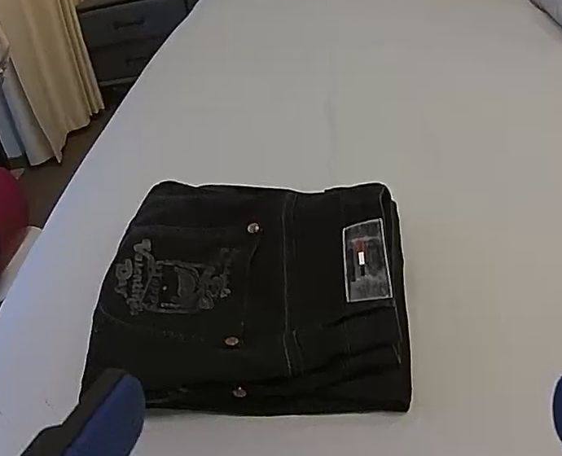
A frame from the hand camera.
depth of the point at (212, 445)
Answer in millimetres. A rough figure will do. about 339 millimetres
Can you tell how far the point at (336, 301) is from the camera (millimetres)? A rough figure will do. about 381 millimetres
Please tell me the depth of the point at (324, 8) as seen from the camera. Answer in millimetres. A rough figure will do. about 1067 millimetres
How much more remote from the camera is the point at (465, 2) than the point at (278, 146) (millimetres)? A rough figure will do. about 409 millimetres
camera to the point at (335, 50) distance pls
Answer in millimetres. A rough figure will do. about 865 millimetres
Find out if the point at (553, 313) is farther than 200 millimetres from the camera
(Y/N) Y
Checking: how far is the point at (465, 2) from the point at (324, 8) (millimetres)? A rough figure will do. about 333 millimetres
